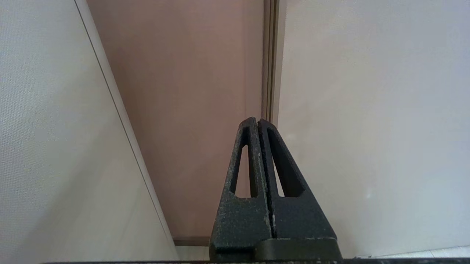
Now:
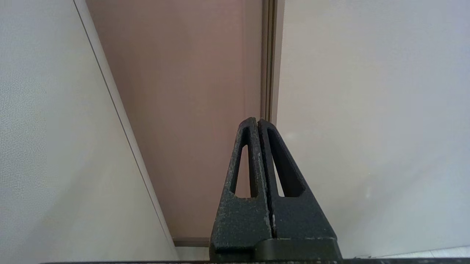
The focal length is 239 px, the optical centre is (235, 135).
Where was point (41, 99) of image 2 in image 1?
[41, 97]
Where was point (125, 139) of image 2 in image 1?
[125, 138]
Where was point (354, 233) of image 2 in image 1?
[355, 233]
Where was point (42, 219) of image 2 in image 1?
[42, 219]
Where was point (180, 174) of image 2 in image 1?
[180, 174]
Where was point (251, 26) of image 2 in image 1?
[252, 25]
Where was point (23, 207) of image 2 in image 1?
[22, 207]
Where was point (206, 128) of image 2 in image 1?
[207, 127]
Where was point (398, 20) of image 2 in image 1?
[401, 19]
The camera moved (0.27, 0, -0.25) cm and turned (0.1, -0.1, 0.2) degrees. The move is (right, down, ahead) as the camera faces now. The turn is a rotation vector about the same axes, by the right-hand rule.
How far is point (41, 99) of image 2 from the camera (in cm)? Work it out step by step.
Match in image 1: (41, 97)
Lens distortion: small
Without the rotation = (41, 97) rotated by (-0.1, 0.1, -0.2) degrees = (42, 98)
Shift in x = 42 - 41 = 1 px, too small to triangulate
Depth ~ 29.3 cm
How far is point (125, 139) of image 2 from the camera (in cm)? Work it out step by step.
Match in image 1: (125, 138)
Lens distortion: small
Without the rotation = (125, 138) rotated by (-0.1, 0.1, -0.2) degrees = (126, 139)
Shift in x = 126 - 125 = 1 px, too small to triangulate
Depth ~ 49.7 cm
